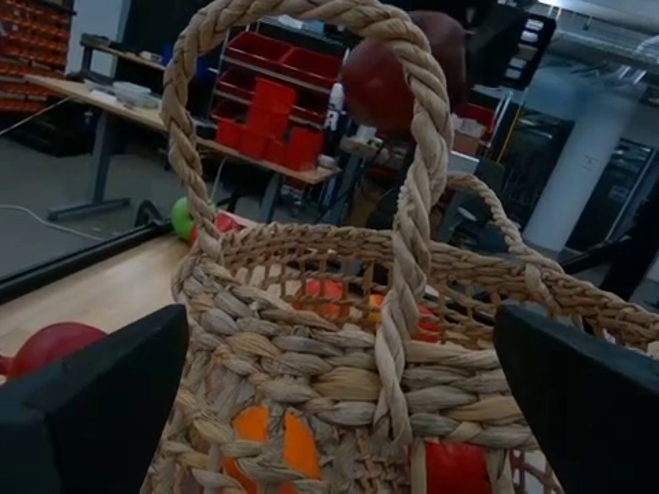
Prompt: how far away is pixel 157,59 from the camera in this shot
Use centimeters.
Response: 481.1 centimeters.

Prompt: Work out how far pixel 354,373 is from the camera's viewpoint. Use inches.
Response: 5.4 inches.

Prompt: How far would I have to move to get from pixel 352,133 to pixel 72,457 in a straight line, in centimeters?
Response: 255.7 centimeters.

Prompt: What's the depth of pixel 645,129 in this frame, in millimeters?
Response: 5158 millimeters.

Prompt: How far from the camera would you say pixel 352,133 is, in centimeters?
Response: 252.4 centimeters.

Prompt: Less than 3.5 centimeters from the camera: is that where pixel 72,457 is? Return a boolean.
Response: False

